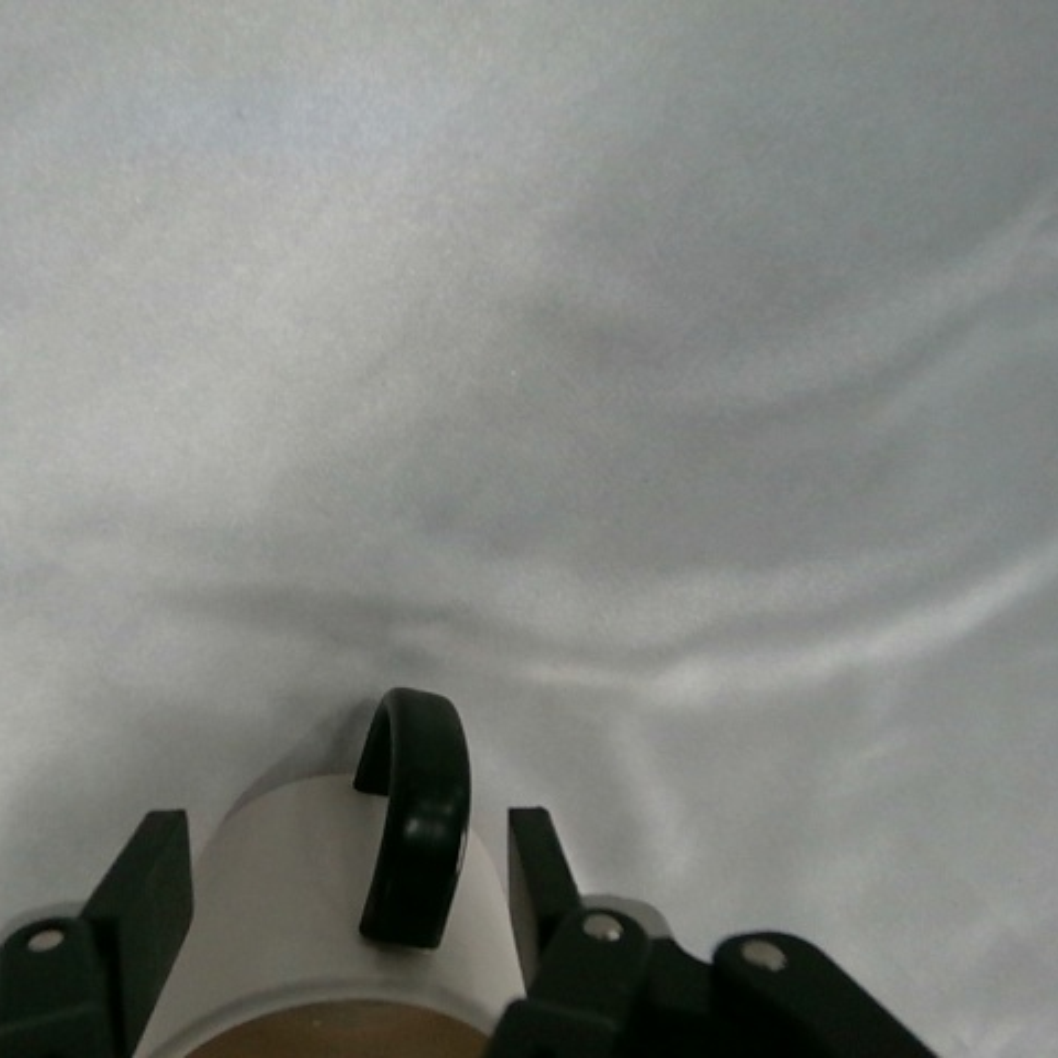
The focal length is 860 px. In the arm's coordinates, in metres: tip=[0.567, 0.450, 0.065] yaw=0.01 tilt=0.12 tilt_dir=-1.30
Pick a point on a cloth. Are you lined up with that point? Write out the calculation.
Cloth: at (192, 375)
Where the gripper would land: (355, 707)
Gap right in the picture ~ -0.036 m
Gap up in the picture ~ 0.086 m
Picture right, in the arm's axes = (cos(yaw), sin(yaw)) = (cos(0.01), sin(0.01)) = (1.000, 0.010)
Picture up, in the arm's axes = (-sin(yaw), cos(yaw)) = (-0.010, 1.000)
Move = gap right * picture right + gap up * picture up = -0.036 * (1.000, 0.010) + 0.086 * (-0.010, 1.000) = (-0.037, 0.086) m
New position = tip + move = (0.567, 0.450) + (-0.037, 0.086) = (0.530, 0.536) m
Length of the move = sqrt((-0.037)**2 + 0.086**2) = 0.094 m
Lined up (within 0.02 m)? 0.094 >= 0.02, so no
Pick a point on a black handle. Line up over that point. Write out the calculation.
Black handle: at (413, 765)
Where the gripper would land: (355, 707)
Gap right in the picture ~ 0.012 m
Gap up in the picture ~ 0.020 m (as if seen from straight overhead; perspective puts the point's pixel below the landing spot)
Picture right, in the arm's axes = (cos(yaw), sin(yaw)) = (cos(0.01), sin(0.01)) = (1.000, 0.010)
Picture up, in the arm's axes = (-sin(yaw), cos(yaw)) = (-0.010, 1.000)
Move = gap right * picture right + gap up * picture up = 0.012 * (1.000, 0.010) + 0.020 * (-0.010, 1.000) = (0.012, 0.020) m
New position = tip + move = (0.567, 0.450) + (0.012, 0.020) = (0.579, 0.470) m
Length of the move = sqrt(0.012**2 + 0.020**2) = 0.023 m
Lined up before moving (within 0.02 m)? 0.023 >= 0.02, so no
